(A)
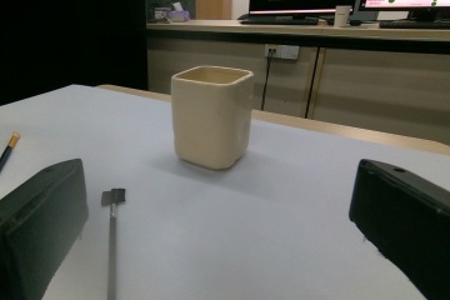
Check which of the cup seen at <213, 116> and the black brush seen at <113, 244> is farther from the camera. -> the cup
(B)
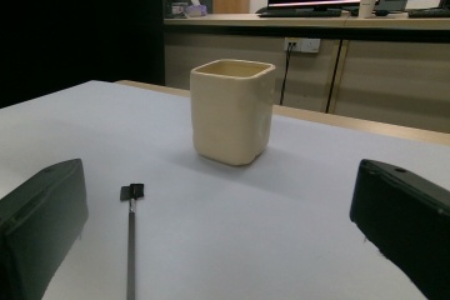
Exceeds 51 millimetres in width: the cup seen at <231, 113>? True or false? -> true
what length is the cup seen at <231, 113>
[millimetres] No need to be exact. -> 139 millimetres
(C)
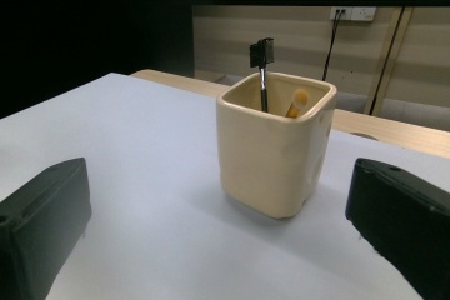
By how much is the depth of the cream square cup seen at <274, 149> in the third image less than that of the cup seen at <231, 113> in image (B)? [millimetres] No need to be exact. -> 87 millimetres
